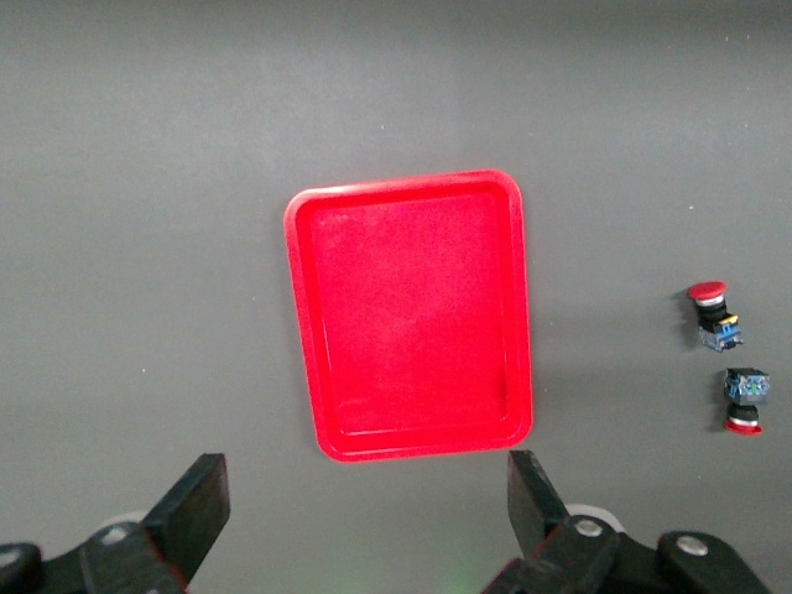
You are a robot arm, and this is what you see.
1. what correction lines the end effector up with the red tray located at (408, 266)? horizontal and vertical
Roughly is fine.
1 inch to the right, 3 inches up
2. How far ahead of the fingertips is the red tray, measured along the gripper's pointing direction? Roughly is fine.
16 inches
